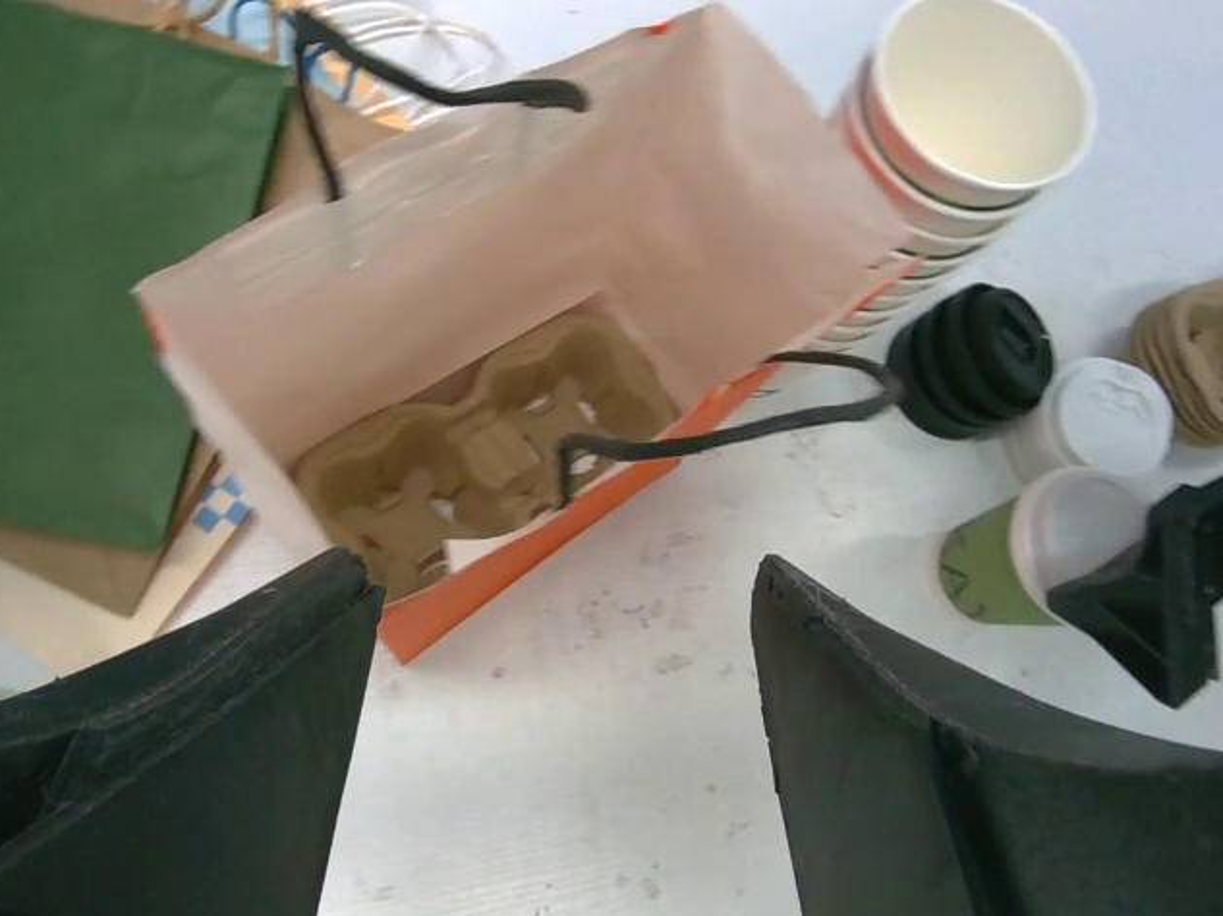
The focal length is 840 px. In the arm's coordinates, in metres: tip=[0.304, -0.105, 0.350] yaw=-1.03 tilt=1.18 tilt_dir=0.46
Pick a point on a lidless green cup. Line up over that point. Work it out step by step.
Lidless green cup: pixel (1042, 540)
Spot straight below the gripper: (456, 673)
Error right in the image: about 0.290 m
Error up in the image: about 0.066 m
Image right, in the arm's axes = (cos(yaw), sin(yaw)) = (cos(-1.03), sin(-1.03)) = (0.515, -0.857)
Image up, in the arm's axes = (-sin(yaw), cos(yaw)) = (0.857, 0.515)
Move = error right * image right + error up * image up = 0.290 * (0.515, -0.857) + 0.066 * (0.857, 0.515) = (0.206, -0.215) m
Target = tip + move = (0.304, -0.105) + (0.206, -0.215) = (0.510, -0.320) m
Distance to move = sqrt(0.206^2 + (-0.215)^2) = 0.298 m
Lined up already (within 0.02 m)? 0.298 >= 0.02, so no
